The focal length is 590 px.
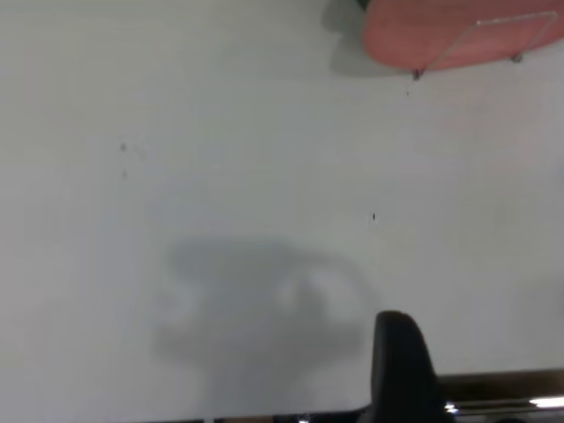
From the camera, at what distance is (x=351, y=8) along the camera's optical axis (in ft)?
1.65

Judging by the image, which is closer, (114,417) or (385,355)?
(385,355)

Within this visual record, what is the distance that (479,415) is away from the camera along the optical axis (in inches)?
18.96

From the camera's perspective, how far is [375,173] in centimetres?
49.5

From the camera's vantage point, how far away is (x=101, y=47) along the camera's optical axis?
50.4 centimetres

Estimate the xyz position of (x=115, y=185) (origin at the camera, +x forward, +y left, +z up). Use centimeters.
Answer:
(49.6, 13.9, 2.2)

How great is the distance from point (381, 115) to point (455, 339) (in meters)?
0.19

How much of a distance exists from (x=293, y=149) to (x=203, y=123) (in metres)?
0.08

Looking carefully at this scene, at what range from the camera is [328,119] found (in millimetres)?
498

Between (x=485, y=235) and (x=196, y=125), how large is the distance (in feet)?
0.84

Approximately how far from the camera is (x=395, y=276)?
0.49 m

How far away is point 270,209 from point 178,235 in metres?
0.08

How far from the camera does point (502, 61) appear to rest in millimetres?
499

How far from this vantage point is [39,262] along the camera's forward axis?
0.49 metres

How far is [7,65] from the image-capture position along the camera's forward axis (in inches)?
19.79

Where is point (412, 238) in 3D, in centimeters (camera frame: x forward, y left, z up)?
(49.1, -10.8, -2.2)

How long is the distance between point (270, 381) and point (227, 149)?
19.6cm

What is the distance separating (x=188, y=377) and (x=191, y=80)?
24.7 centimetres

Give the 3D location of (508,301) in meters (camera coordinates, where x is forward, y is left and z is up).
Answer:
(0.486, -0.184, -0.073)

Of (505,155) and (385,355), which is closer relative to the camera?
(385,355)

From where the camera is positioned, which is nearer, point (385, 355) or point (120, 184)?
point (385, 355)
